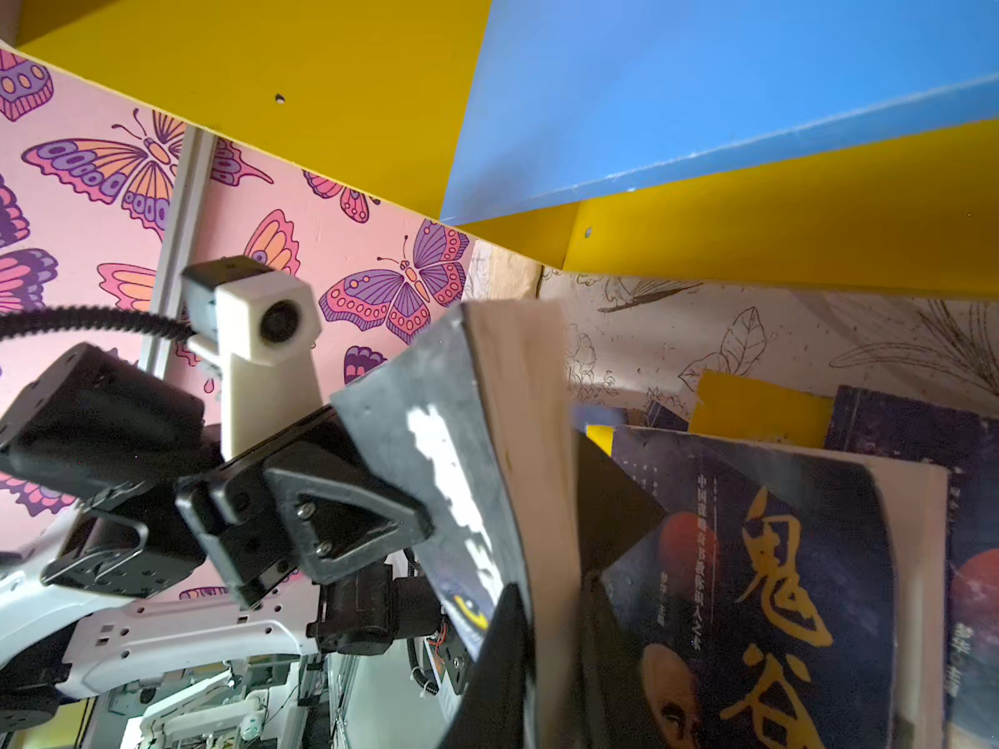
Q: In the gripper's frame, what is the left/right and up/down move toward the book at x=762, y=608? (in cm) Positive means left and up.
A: [-8.1, -5.8]
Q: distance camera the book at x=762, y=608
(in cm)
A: 15.7
